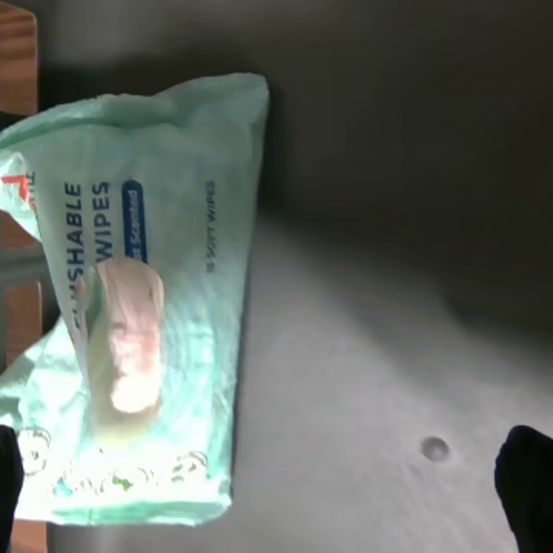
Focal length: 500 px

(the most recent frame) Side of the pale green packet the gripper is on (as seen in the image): right
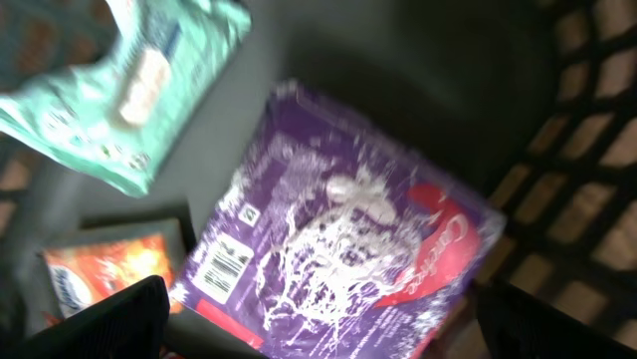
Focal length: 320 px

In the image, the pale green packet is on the left.
